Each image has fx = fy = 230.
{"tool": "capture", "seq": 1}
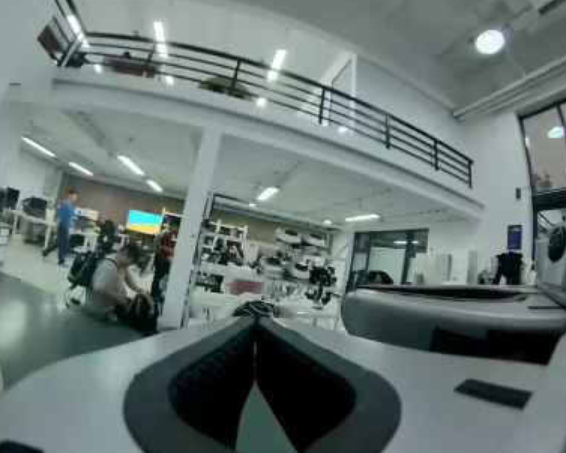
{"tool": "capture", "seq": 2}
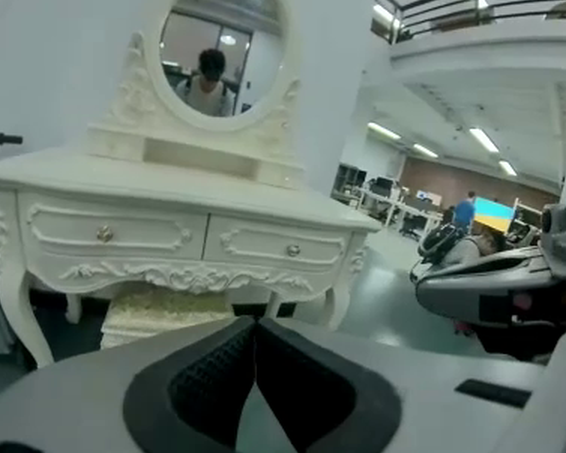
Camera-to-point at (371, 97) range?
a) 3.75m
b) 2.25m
a) 3.75m
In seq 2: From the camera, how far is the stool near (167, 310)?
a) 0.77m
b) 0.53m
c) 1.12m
b) 0.53m
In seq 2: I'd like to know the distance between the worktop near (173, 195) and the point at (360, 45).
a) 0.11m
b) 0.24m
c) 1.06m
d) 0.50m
c) 1.06m
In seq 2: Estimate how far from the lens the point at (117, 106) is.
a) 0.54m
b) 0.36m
a) 0.54m
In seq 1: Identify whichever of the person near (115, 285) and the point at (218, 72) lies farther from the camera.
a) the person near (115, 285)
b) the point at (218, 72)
b) the point at (218, 72)
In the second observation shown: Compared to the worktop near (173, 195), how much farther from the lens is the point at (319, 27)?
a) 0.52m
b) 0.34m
b) 0.34m
